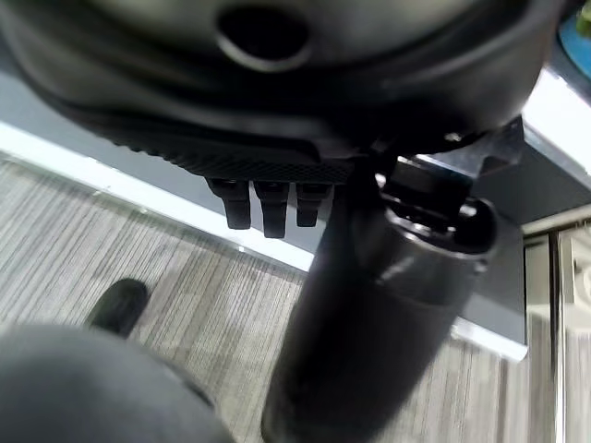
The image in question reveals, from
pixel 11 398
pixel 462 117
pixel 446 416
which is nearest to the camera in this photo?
pixel 462 117

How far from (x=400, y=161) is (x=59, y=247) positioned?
0.556 meters

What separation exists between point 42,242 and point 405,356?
56.4cm

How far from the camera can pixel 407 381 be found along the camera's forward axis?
0.069 metres

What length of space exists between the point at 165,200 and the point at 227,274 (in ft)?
0.627

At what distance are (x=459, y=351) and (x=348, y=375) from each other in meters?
0.776

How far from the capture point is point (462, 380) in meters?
0.688

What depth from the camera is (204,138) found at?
5.7cm

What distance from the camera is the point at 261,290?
544 millimetres

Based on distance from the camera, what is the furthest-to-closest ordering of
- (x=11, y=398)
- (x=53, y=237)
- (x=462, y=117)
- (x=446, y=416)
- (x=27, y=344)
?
(x=446, y=416) → (x=53, y=237) → (x=27, y=344) → (x=11, y=398) → (x=462, y=117)

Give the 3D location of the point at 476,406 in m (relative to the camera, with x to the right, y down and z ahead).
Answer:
(0.403, 0.420, 0.683)

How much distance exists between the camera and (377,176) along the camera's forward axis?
2.40 inches

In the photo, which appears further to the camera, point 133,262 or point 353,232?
point 133,262

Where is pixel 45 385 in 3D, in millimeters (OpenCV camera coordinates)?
(-129, 74, 135)

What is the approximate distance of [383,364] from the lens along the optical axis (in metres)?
0.068

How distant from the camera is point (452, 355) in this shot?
2.281 ft

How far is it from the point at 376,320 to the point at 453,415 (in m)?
0.781

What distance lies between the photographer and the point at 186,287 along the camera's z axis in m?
0.495

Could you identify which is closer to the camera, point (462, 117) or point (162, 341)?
point (462, 117)

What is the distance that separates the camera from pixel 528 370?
77.2 cm

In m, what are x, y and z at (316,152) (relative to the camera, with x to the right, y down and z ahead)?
(0.001, -0.017, 0.060)

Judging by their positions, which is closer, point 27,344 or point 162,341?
point 27,344
